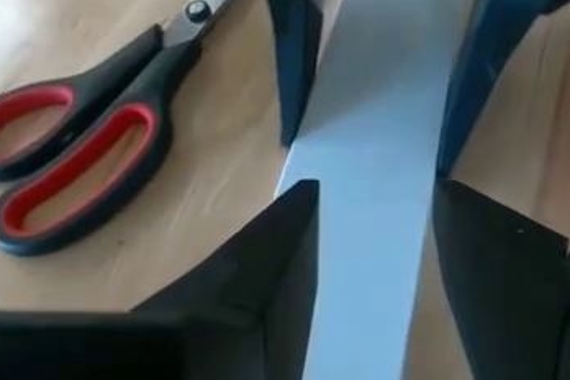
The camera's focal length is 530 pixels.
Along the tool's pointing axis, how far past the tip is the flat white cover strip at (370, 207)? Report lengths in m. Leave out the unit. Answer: 0.060
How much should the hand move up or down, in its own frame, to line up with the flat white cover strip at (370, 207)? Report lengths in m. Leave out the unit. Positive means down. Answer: 0.035
